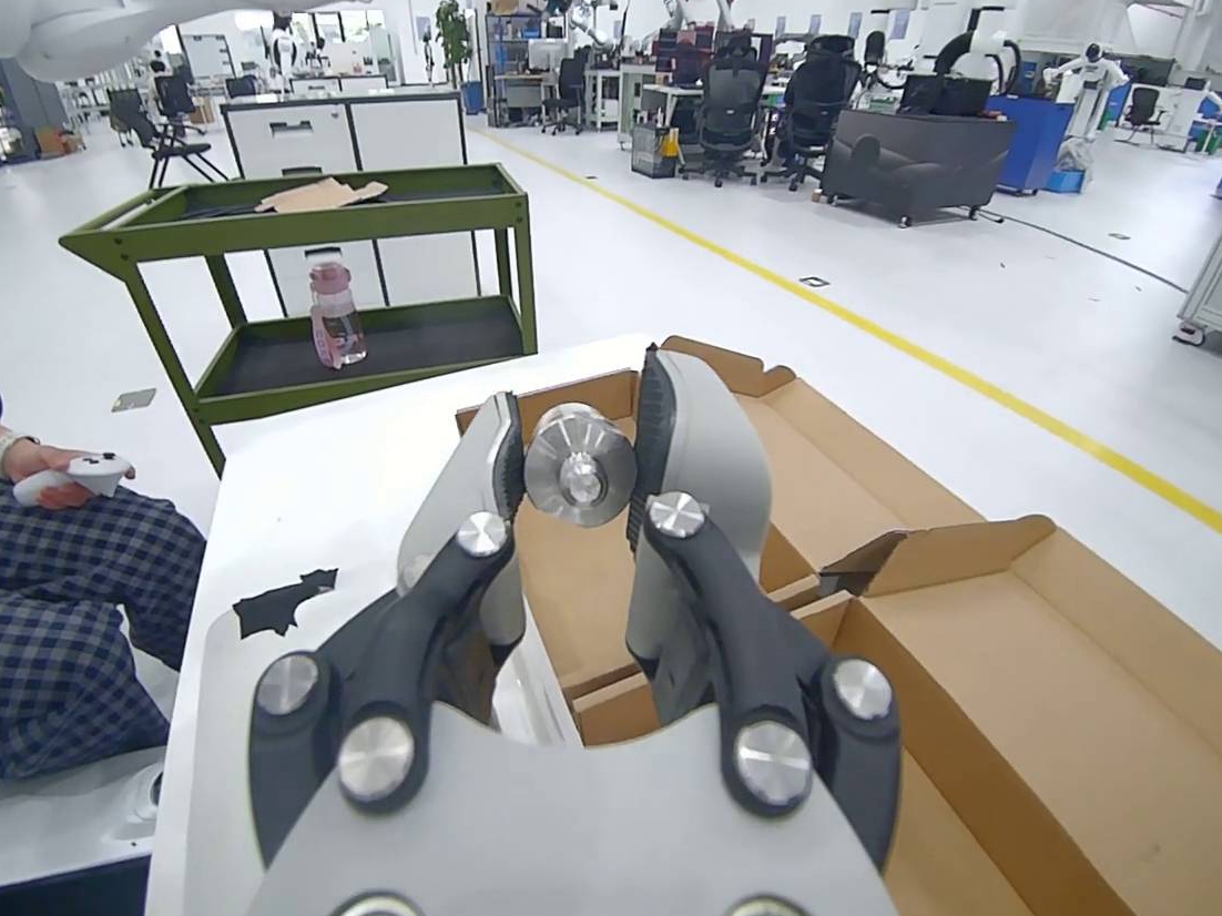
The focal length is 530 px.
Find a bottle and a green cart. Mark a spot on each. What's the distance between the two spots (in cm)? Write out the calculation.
Bottle: pixel (337, 333), depth ≈ 113.9 cm
Green cart: pixel (264, 369), depth ≈ 113.4 cm
Gap across the image ≈ 17.8 cm
Depth gap = 113.9 - 113.4 = 0.5 cm
Straight-line distance = √(gap across the image² + depth gap²) = √(17.8² + 0.5²) = 17.8 cm
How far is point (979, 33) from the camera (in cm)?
269.4
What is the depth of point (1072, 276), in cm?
250.1
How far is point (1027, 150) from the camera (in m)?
3.48
